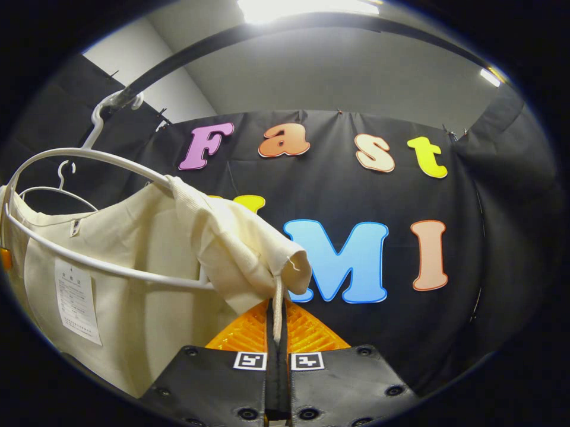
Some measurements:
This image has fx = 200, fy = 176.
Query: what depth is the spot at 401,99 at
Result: 1504 millimetres
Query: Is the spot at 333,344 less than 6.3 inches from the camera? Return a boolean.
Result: True
